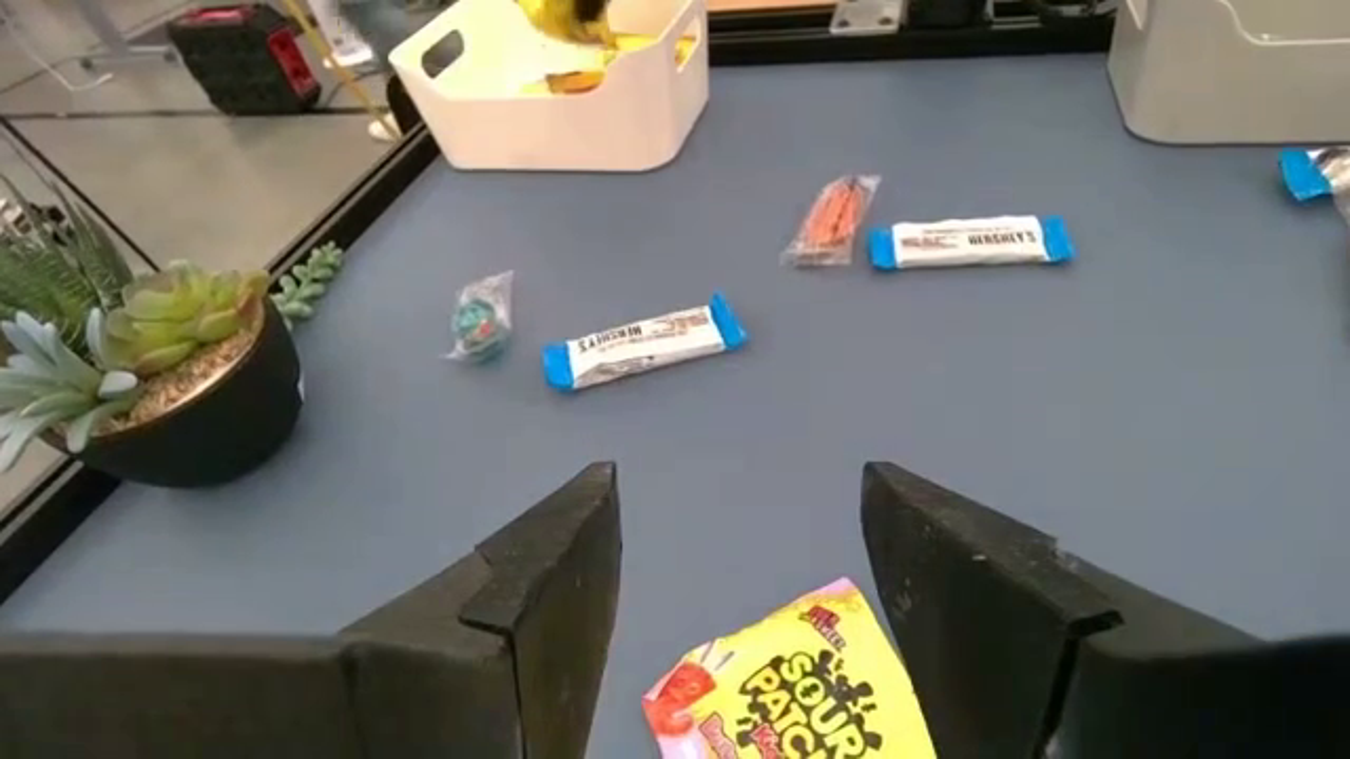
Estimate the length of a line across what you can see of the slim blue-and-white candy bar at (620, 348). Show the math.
True span: about 9.2 cm
Edges: (545, 368), (737, 318)
Span in pixels = sqrt((737 - 545)^2 + (368 - 318)^2) = 198 px
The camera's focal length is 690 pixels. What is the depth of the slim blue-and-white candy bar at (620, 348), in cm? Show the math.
Depth = focal length * true span / span in pixels = 690 * 9.2 / 198 = 32.1 cm
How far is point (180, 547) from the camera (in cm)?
29.1
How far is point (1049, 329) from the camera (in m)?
0.299
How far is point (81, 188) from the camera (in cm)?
272.0
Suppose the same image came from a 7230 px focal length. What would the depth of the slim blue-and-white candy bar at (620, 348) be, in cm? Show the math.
Depth = focal length * true span / span in pixels = 7230 * 9.2 / 198 = 335.9 cm
